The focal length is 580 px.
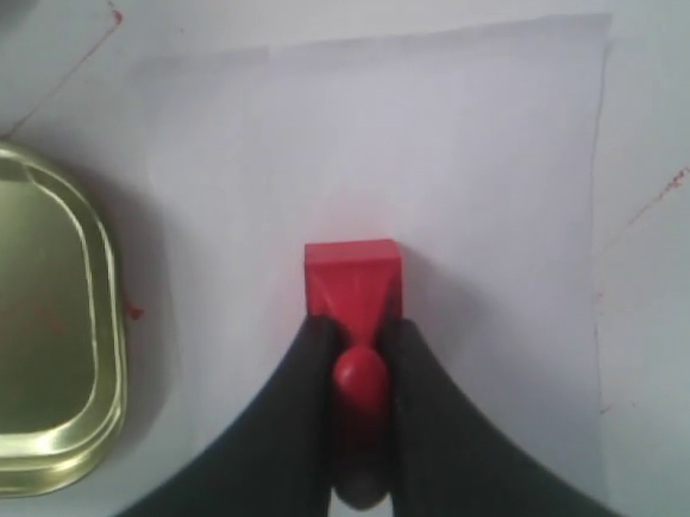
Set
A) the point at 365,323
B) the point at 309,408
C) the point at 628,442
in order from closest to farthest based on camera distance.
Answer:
the point at 309,408
the point at 365,323
the point at 628,442

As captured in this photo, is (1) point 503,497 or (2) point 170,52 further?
(2) point 170,52

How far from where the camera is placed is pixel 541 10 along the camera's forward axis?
113 millimetres

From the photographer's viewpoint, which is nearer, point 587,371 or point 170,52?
point 170,52

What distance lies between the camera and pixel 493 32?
0.374 feet

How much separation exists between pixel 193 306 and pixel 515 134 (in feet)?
0.252

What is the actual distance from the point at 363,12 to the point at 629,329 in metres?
0.091

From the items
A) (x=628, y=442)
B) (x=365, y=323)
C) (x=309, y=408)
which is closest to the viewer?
(x=309, y=408)

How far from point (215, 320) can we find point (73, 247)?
3.2 cm

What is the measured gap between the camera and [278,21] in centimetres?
11.1

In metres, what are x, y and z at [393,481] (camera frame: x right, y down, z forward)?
(0.009, 0.041, 0.109)

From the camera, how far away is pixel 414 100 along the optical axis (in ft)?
0.383

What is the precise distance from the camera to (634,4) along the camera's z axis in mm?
114

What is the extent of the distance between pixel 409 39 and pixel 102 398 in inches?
3.92

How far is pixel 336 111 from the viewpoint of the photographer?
0.382ft

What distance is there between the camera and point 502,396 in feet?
0.451

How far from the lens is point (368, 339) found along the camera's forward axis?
0.386ft

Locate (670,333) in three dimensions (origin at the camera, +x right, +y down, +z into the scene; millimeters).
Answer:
(75, 17, 135)

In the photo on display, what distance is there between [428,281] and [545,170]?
0.034 metres

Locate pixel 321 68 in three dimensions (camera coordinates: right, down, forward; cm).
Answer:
(-0.5, -3.8, 11.4)

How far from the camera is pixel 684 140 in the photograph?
123mm

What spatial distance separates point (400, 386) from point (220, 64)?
69 millimetres

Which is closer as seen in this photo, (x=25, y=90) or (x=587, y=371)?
(x=25, y=90)
